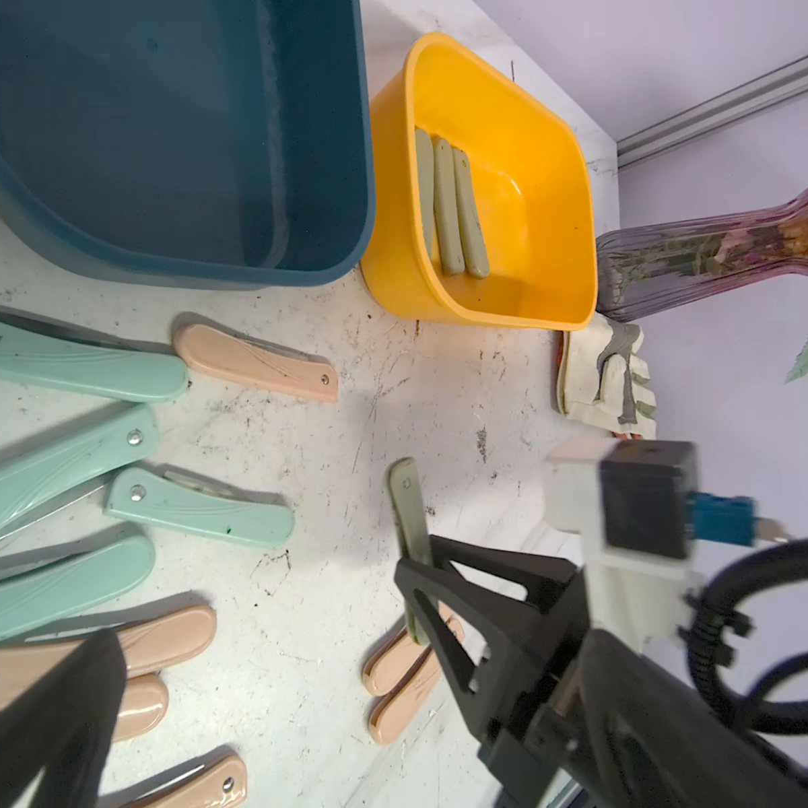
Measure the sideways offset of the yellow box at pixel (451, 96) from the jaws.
67 millimeters to the right.
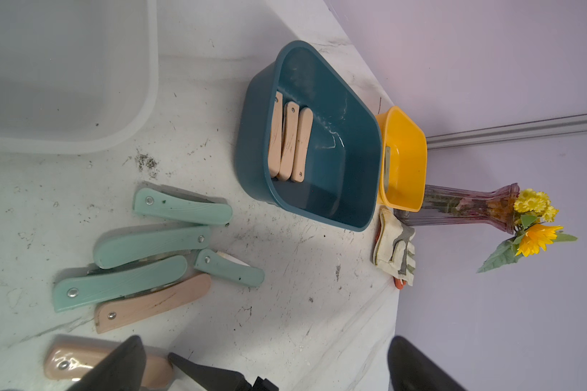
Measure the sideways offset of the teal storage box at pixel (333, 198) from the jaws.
109 millimeters to the right.
